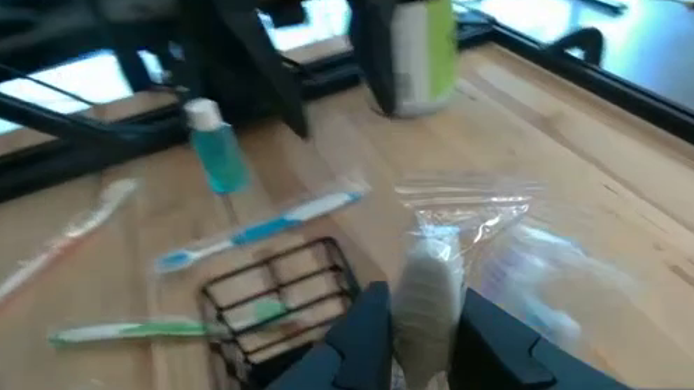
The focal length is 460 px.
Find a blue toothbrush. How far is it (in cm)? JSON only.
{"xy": [181, 259], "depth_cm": 37.9}
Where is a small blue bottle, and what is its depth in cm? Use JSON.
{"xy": [216, 144], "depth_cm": 41.5}
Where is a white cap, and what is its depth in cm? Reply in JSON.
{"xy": [203, 112], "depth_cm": 39.4}
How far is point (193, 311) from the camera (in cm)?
34.4
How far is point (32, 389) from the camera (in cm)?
30.9
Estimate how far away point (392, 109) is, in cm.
21.5
